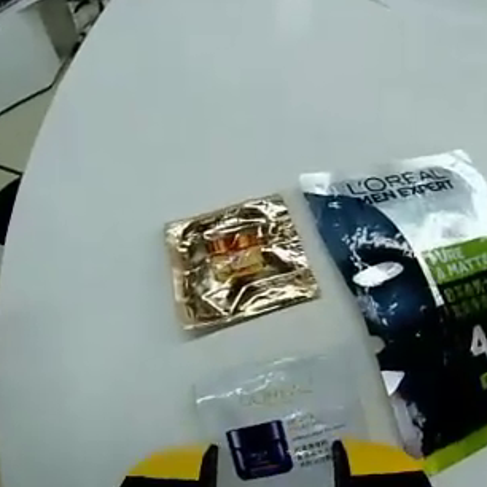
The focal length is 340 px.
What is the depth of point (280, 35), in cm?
27.4
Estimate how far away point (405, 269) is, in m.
0.149
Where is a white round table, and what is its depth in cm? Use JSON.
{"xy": [220, 62], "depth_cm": 24.9}
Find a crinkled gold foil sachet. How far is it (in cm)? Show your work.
Position in the image: (241, 263)
Edge pixels: (173, 282), (302, 244)
Size in pixels = sqrt((302 - 173)**2 + (282 - 244)**2) = 134 px
True size ~ 6.4 cm
Distance = focal length * true size / size in pixels = 340 * 6.4 / 134 = 16.2 cm
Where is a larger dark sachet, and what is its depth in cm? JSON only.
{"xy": [444, 295], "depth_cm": 14.2}
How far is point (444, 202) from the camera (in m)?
0.165
